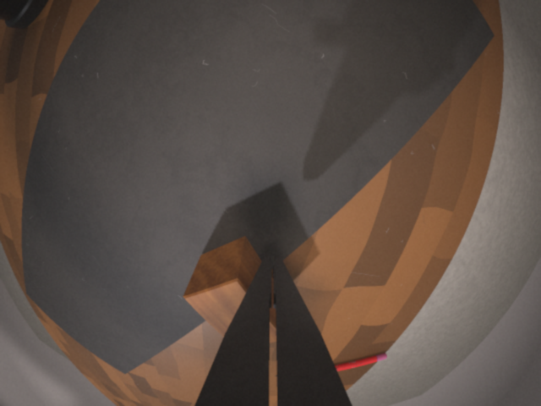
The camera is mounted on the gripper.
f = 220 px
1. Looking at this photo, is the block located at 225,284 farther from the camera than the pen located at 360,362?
No.
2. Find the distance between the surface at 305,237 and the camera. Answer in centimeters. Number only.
15.0
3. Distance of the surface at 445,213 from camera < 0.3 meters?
Yes.
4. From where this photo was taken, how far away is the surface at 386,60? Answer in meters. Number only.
0.106
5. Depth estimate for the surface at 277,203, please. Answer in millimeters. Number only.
140
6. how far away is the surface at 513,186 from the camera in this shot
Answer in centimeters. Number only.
109.9
